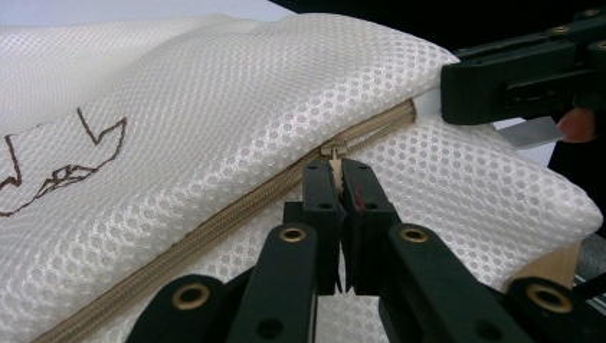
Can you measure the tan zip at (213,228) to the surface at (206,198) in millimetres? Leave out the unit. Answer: 11
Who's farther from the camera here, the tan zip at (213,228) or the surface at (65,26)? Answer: surface at (65,26)
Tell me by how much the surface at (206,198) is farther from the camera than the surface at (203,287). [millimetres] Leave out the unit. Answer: 37
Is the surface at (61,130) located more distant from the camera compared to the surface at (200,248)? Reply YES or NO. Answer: YES
